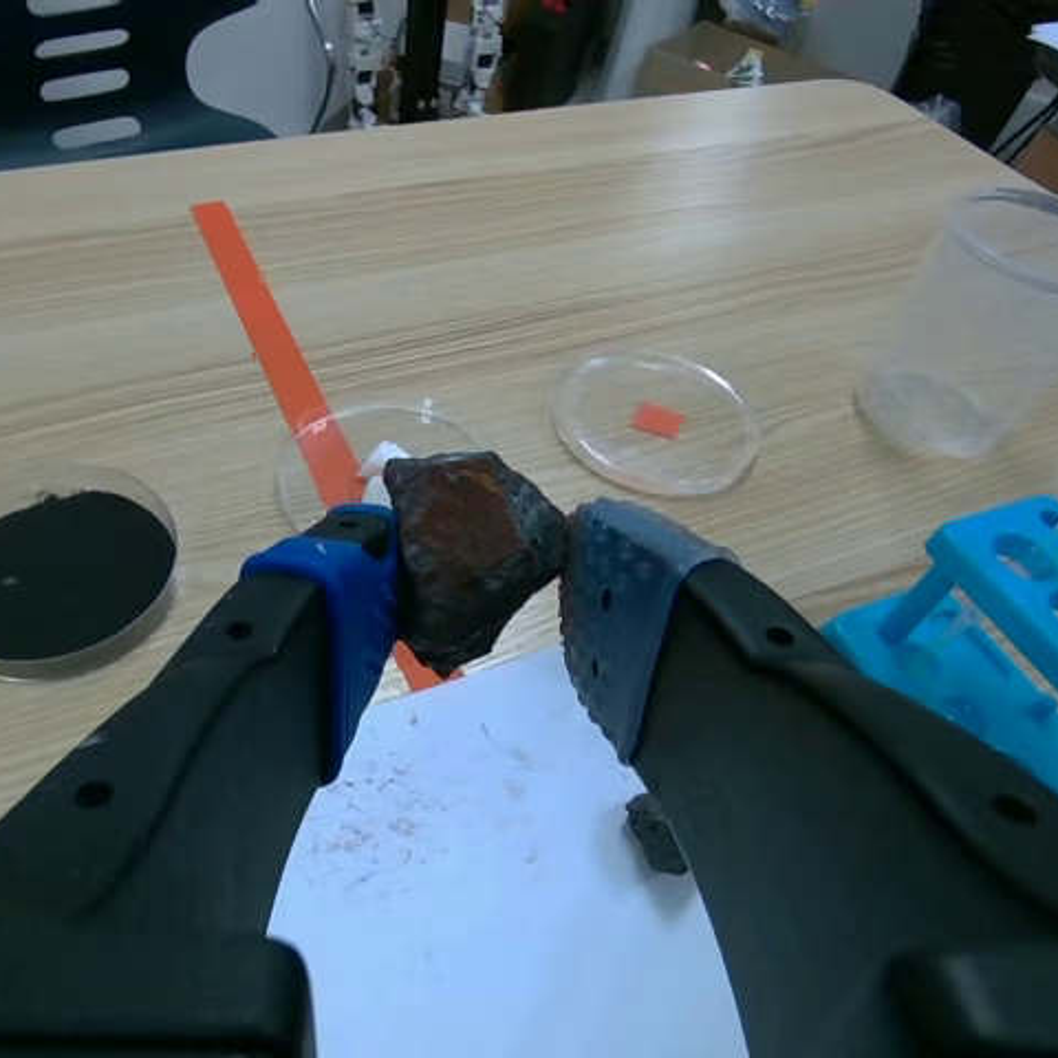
| the dark reddish-brown mineral range from camera | 123 mm. |
| the dark reddish-brown mineral - width | 24 mm. |
